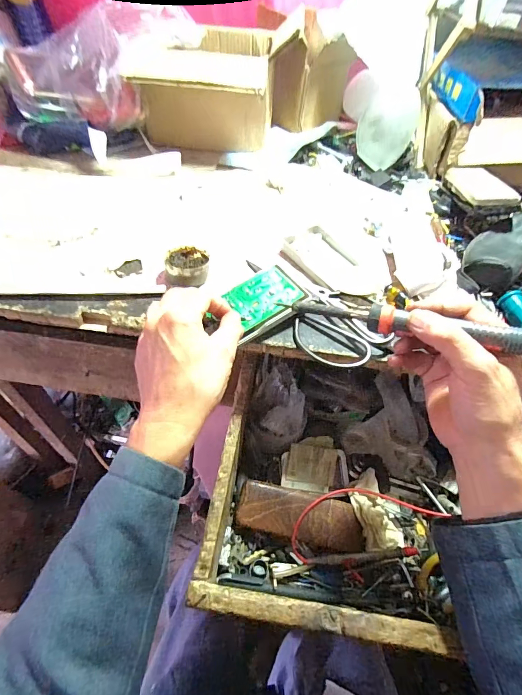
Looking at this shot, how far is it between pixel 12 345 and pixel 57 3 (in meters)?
0.64

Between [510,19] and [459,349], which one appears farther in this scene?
[510,19]

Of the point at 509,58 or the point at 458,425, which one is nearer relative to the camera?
the point at 458,425

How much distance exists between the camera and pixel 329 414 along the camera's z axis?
50.0cm

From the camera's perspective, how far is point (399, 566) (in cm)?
42.0

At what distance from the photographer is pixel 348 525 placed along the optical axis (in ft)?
1.38

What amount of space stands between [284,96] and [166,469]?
0.65 m

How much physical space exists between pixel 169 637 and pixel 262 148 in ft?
2.55

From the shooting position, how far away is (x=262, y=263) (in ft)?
1.50

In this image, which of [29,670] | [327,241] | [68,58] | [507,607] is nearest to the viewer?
[29,670]

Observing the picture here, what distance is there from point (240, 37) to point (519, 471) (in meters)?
0.72

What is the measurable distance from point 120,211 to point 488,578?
0.58 m

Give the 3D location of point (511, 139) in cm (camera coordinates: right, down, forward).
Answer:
(36.7, -30.6, 52.9)

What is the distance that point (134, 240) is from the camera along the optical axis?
47.6 cm

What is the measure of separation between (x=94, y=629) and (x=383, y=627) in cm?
23.1

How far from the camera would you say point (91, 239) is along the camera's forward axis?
478 mm

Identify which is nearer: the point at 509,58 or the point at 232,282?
the point at 232,282

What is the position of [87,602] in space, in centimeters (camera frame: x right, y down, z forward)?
(-11.0, 16.2, 22.9)

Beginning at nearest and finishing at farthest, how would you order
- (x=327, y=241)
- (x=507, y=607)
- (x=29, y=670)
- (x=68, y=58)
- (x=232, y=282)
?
(x=29, y=670)
(x=507, y=607)
(x=232, y=282)
(x=327, y=241)
(x=68, y=58)

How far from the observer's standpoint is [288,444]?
1.530 feet

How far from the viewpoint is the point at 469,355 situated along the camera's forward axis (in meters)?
0.26

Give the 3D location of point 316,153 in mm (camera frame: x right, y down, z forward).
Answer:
(100, -349, 647)

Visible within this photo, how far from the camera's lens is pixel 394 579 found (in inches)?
16.24
